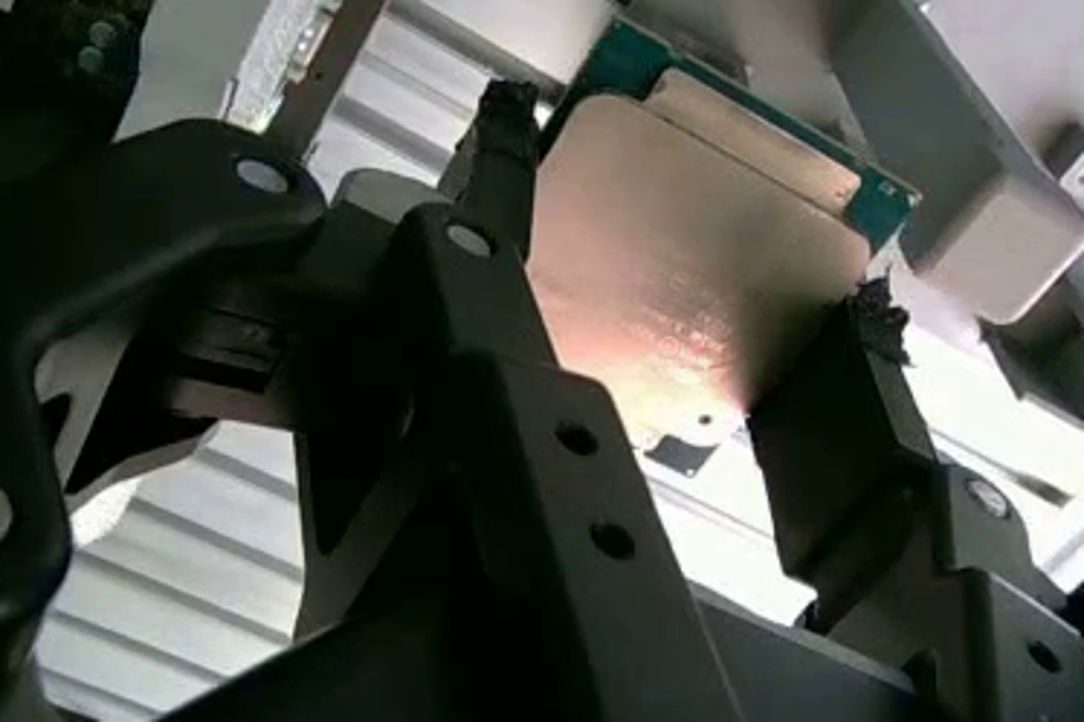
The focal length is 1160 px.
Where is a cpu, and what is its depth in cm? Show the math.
Location: (705, 239)
Edges: (537, 174), (806, 339)
Size in the image = sqrt((806 - 537)^2 + (339 - 174)^2) = 316 px
Actual size: about 4.1 cm
Distance from the camera = focal length * actual size / size in the image = 1160 * 4.1 / 316 = 15.1 cm
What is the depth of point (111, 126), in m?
0.347
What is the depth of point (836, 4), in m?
0.347
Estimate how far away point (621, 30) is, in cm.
13.2
